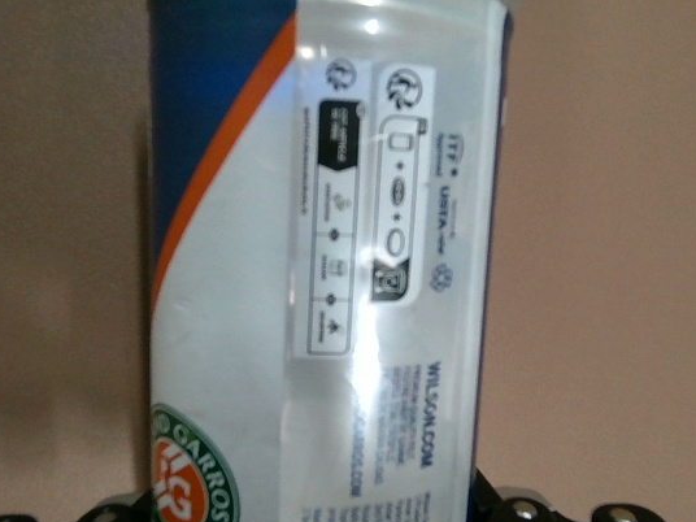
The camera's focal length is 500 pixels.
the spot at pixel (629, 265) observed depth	21 cm
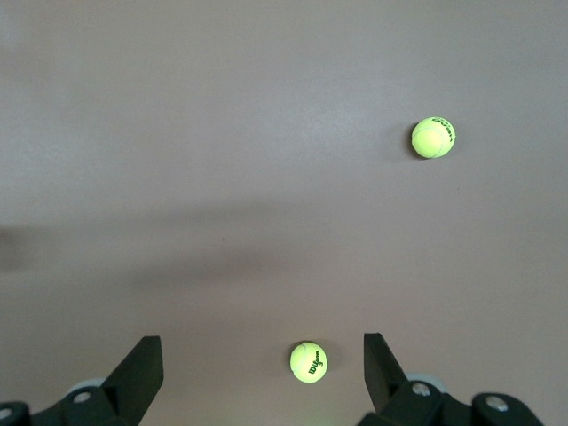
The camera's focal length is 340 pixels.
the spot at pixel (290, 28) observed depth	57 cm
